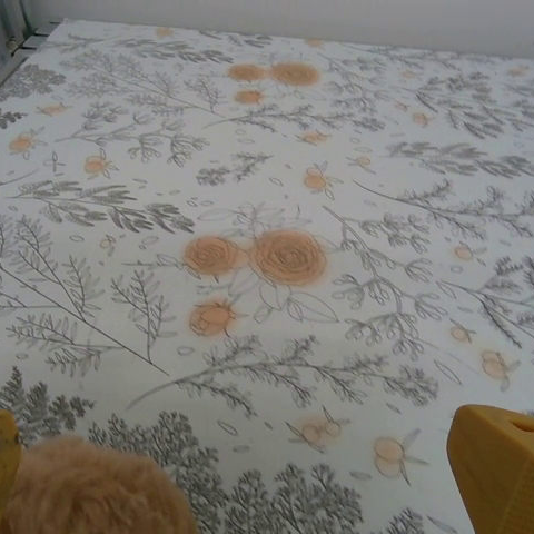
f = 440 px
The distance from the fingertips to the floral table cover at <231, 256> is 5.8 in.
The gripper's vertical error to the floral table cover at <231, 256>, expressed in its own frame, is 0.9 in down.
